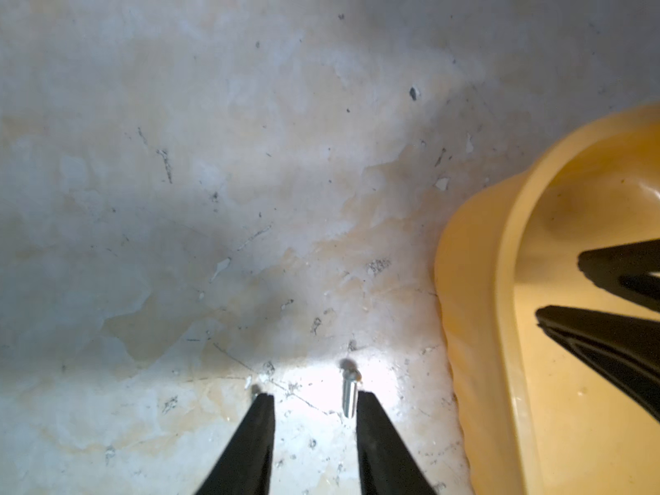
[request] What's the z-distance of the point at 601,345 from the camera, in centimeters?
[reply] about 7.5 centimeters
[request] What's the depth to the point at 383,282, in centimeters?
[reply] about 14.5 centimeters
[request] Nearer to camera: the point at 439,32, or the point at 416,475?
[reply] the point at 416,475
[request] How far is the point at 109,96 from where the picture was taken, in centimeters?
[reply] about 13.4 centimeters
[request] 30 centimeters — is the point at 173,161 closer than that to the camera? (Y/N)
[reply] Y
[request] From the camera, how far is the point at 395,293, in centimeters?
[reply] about 14.5 centimeters
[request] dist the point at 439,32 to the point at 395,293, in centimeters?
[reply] about 12.9 centimeters
